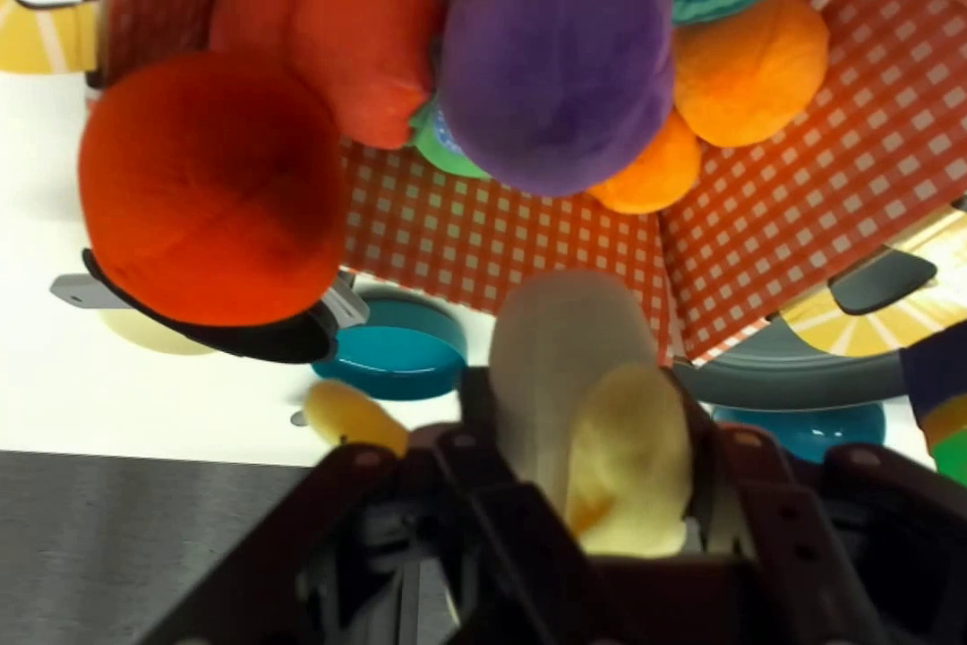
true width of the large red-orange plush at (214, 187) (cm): 7.5
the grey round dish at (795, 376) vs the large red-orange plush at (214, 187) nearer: large red-orange plush
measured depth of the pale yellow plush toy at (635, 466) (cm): 13.0
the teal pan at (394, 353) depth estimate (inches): 20.3
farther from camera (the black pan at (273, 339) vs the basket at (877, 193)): black pan
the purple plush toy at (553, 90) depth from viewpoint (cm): 17.6
